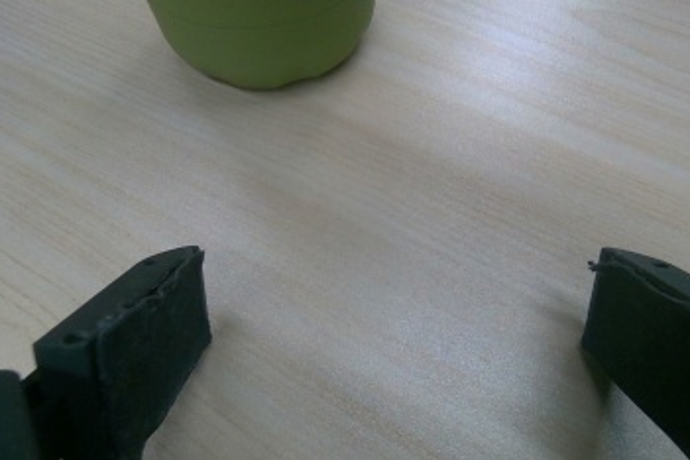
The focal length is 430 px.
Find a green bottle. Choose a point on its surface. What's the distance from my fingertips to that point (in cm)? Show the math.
Where the fingertips would meet: at (388, 260), depth ≈ 11.2 cm
Green bottle: at (258, 44), depth ≈ 11.8 cm
Ahead = object depth - fingertip depth = 11.8 - 11.2 = 0.6 cm
Right of the fingertips ≈ -3.6 cm
Down from the fingertips ≈ -5.9 cm
Straight-line distance = √(ahead² + right² + down²) = √(0.6² + (-3.6)² + (-5.9)²) = 6.9 cm
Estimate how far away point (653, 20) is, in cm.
15.4
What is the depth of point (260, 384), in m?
0.097
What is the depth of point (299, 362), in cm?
9.9
